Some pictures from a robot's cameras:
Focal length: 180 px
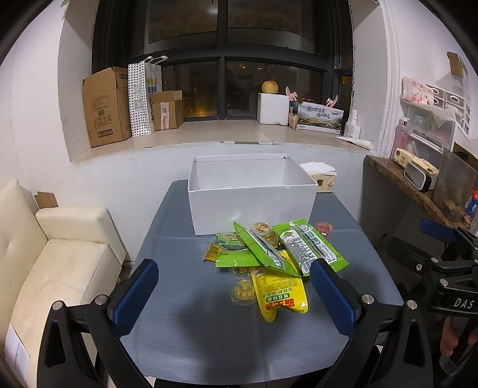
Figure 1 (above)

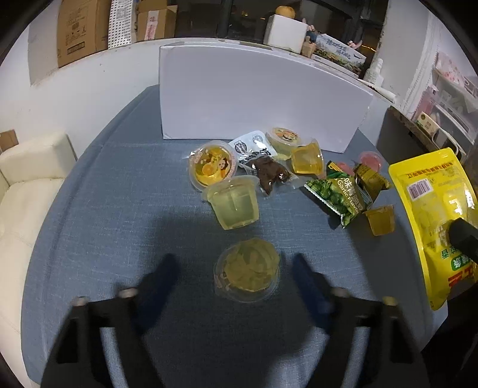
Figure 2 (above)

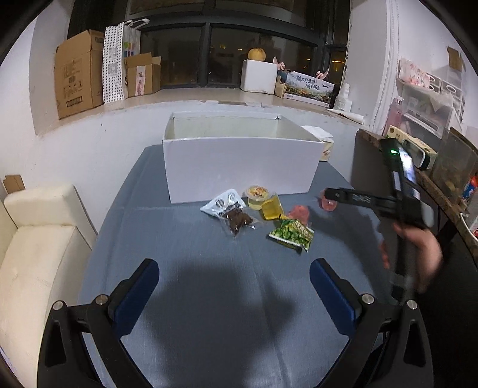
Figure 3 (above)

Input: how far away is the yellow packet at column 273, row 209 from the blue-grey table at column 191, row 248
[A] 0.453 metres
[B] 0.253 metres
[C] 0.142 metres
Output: C
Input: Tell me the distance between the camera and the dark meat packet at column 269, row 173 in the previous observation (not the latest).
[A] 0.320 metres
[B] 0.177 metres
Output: B
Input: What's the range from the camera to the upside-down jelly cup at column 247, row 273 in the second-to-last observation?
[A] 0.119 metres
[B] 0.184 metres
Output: A
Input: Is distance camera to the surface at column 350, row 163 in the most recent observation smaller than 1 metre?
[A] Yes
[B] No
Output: A
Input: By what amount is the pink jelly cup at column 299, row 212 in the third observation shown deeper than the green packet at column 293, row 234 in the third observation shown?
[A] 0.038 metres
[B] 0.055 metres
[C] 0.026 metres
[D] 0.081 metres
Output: A
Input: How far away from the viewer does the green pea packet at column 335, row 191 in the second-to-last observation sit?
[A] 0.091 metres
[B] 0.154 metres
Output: B
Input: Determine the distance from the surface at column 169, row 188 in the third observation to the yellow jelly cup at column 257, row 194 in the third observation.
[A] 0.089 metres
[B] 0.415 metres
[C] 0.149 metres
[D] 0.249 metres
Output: C
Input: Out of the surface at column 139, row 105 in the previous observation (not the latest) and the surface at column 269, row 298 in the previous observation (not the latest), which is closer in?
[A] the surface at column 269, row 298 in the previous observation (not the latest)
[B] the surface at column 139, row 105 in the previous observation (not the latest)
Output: A
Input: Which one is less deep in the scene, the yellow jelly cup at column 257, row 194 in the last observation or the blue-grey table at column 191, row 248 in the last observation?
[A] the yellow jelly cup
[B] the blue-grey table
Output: B
